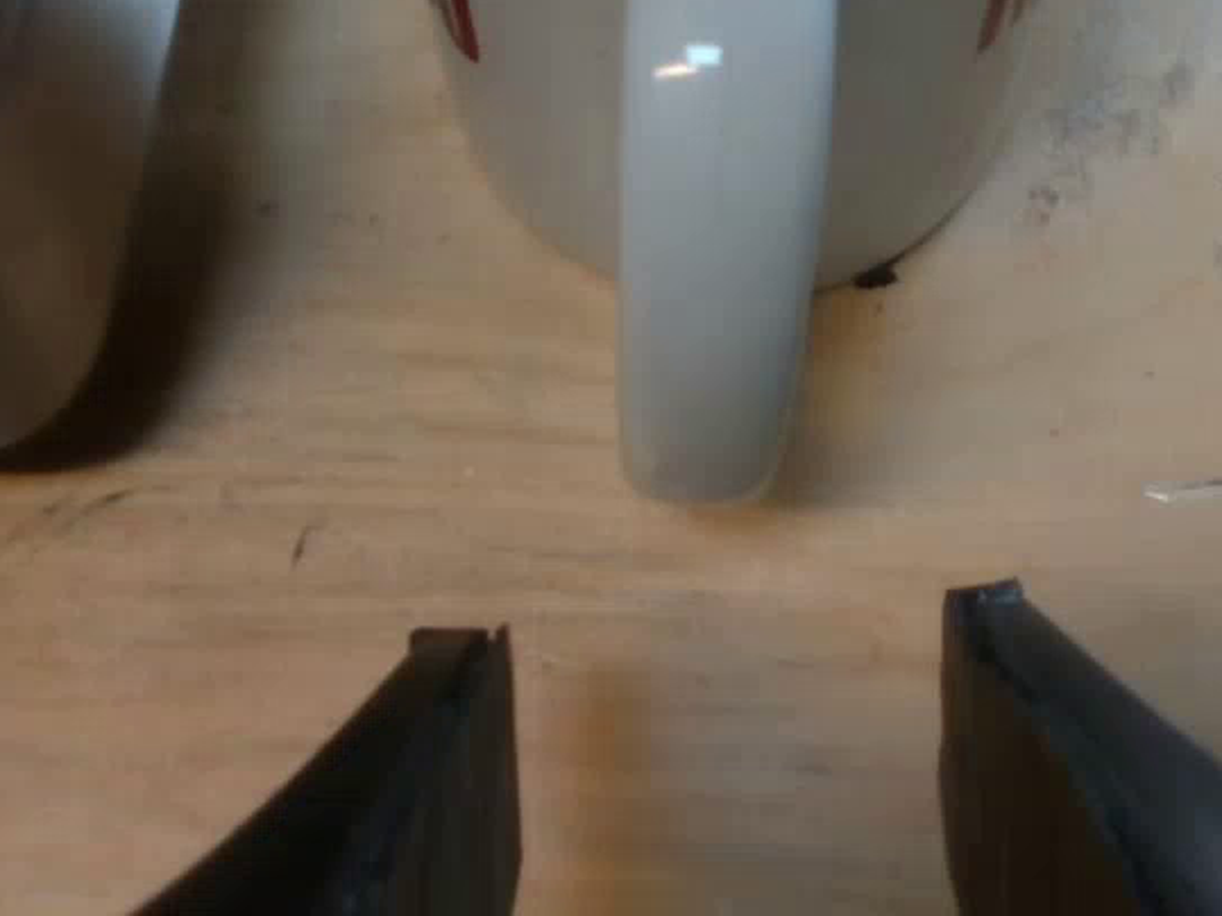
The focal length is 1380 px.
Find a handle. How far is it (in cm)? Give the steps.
Location: (722, 168)
Edge pixels: (622, 160), (826, 166)
Apparent span = sqrt((826 - 622)^2 + (166 - 160)^2) = 204 px
True span: about 1.7 cm
Distance from the camera = focal length * true span / apparent span = 1380 * 1.7 / 204 = 11.5 cm
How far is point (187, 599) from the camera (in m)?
0.173
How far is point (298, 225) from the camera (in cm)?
19.8
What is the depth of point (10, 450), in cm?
18.2
